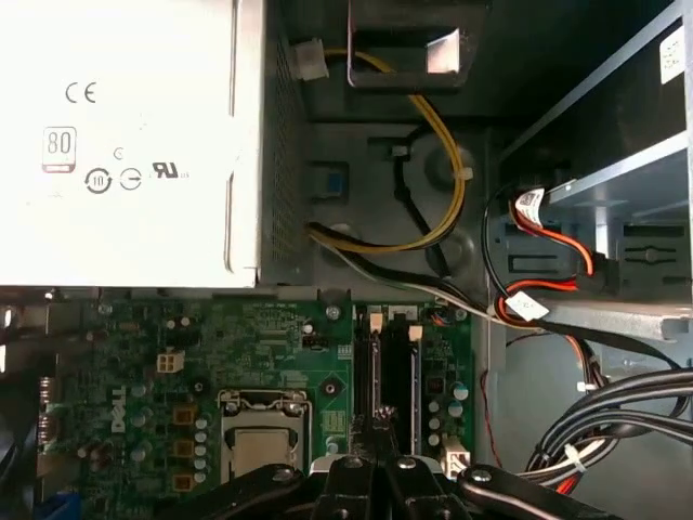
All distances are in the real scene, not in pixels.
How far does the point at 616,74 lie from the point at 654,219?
12.5cm

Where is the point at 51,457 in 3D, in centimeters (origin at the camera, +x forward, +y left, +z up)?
(23.3, 16.1, -10.5)

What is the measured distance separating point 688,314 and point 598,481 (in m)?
0.207

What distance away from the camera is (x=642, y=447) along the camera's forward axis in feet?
0.864

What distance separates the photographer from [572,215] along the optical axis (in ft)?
0.721

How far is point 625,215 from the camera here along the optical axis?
0.221 metres

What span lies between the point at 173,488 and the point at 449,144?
9.07 inches

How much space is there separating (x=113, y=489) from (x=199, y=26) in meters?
0.251

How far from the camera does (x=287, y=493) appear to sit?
97mm

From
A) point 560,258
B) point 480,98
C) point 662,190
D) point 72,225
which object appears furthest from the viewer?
point 560,258

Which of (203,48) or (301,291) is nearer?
(203,48)

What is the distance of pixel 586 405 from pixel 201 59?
7.98 inches

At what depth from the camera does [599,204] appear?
0.192m

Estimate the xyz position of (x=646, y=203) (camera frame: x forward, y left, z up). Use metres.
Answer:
(0.187, -0.133, 0.028)

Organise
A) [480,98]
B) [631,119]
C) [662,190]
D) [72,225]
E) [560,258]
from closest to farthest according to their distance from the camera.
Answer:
1. [72,225]
2. [631,119]
3. [662,190]
4. [480,98]
5. [560,258]

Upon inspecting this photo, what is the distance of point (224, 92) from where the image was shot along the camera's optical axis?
0.108 metres

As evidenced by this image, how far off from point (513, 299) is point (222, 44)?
15.0 centimetres

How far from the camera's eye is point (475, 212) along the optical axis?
10.18 inches

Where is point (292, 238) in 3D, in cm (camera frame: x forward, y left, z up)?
(17.1, 2.1, 1.1)

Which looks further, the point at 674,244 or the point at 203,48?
the point at 674,244

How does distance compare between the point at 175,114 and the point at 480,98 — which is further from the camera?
the point at 480,98

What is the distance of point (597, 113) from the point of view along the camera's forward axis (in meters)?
0.154

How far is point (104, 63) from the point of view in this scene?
0.108 meters
